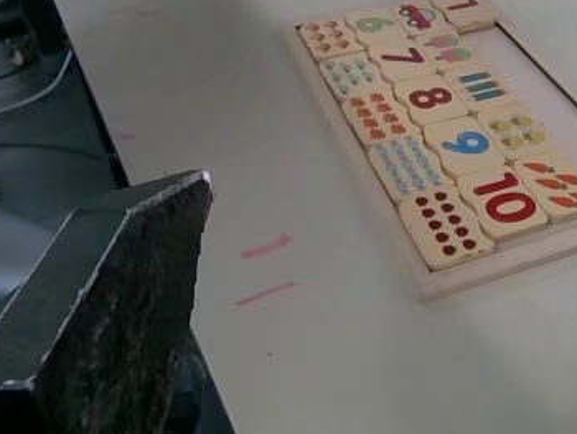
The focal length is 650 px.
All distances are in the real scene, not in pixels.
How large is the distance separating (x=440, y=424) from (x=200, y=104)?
0.191 meters

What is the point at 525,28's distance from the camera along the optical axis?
1.145ft

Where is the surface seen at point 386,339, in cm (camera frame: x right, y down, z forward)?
(3.4, 4.2, 22.5)

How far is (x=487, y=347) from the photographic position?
219mm

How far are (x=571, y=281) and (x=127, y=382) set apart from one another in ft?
0.661

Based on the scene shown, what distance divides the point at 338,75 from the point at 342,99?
0.068ft

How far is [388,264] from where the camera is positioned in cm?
24.6

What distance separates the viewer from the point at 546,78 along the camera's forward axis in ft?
1.035

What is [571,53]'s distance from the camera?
0.330 m

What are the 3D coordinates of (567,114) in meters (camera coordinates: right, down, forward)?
(0.135, -0.049, 0.295)

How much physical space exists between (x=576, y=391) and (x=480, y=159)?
0.109 meters

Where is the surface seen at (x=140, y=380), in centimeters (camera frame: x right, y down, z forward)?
(-1.7, 1.8, 7.8)

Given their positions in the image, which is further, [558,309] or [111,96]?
[111,96]

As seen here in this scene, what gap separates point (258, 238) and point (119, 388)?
0.617 feet

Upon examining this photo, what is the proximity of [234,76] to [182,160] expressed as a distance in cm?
6.5

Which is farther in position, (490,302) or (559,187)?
(559,187)

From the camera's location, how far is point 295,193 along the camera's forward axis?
0.276 m

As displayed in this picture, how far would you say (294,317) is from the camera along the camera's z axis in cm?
23.4

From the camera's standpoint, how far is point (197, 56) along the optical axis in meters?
0.349

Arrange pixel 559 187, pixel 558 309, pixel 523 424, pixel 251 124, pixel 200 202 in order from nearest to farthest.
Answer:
pixel 200 202, pixel 523 424, pixel 558 309, pixel 559 187, pixel 251 124

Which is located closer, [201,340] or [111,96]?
[201,340]

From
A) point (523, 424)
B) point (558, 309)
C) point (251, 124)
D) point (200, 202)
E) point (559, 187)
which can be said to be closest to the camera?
point (200, 202)

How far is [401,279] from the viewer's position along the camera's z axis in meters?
0.240
